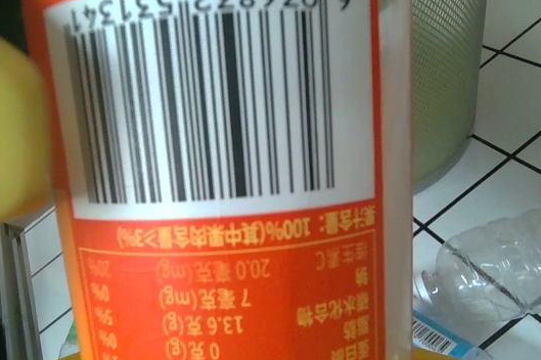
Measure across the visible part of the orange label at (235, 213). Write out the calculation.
Real span ≈ 4.9 cm
Opposite edges: (58, 213), (410, 213)
Span in the image = 410 − 58 = 352 px
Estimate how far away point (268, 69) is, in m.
0.044
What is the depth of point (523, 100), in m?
0.376
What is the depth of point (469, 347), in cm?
23.8
